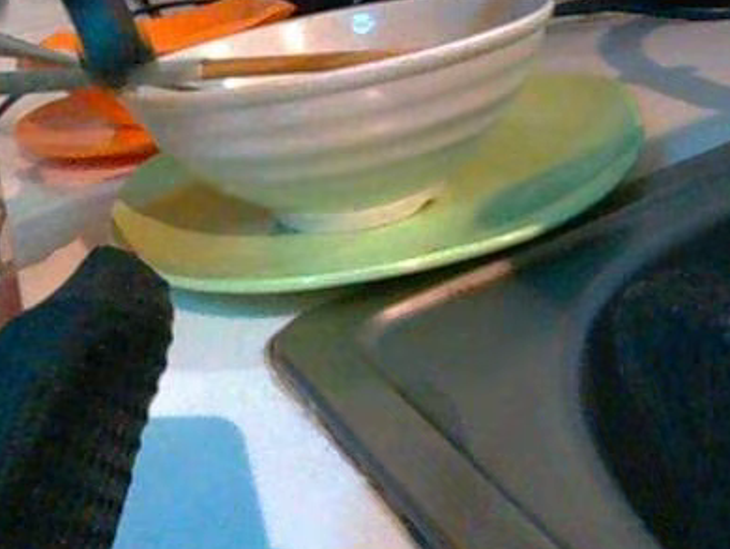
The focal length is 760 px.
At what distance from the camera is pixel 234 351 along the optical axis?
0.756 ft

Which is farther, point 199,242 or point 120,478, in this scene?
point 199,242

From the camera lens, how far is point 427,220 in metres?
0.261

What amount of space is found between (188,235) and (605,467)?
180mm

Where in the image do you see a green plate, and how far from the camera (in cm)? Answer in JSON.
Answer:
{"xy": [521, 178], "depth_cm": 28.1}

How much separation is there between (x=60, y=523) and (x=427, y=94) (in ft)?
0.557

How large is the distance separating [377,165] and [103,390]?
16.5cm

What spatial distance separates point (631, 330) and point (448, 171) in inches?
6.27

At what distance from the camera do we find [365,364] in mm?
210

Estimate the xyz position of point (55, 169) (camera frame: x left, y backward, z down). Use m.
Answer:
(0.191, -0.454, -0.064)

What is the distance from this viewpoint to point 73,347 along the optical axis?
0.072m

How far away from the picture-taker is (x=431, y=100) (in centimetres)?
21.6

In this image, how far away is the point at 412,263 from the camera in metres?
0.208

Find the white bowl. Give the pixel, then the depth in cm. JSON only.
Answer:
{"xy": [334, 92], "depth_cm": 20.4}

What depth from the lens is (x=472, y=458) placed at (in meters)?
0.173

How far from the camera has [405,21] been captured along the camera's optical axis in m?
0.322

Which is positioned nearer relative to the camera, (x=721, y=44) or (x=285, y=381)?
(x=285, y=381)

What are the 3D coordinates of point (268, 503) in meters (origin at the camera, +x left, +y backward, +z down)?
(0.022, -0.172, 0.051)

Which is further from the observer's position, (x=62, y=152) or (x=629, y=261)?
(x=62, y=152)
